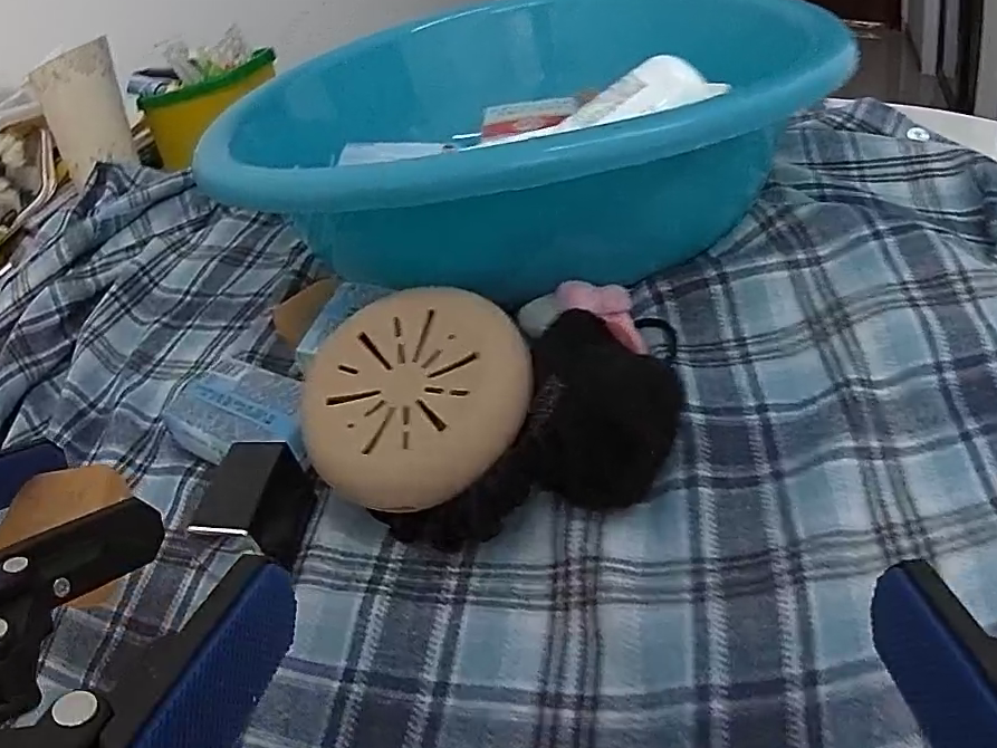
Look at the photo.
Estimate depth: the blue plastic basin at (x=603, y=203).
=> 24.4 centimetres
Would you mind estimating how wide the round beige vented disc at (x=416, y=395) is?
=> 8.0 centimetres
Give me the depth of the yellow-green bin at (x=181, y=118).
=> 53.0 centimetres
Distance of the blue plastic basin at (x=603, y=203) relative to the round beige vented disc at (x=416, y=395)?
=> 9.6 centimetres
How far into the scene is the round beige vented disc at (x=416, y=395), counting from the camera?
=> 21.5 centimetres
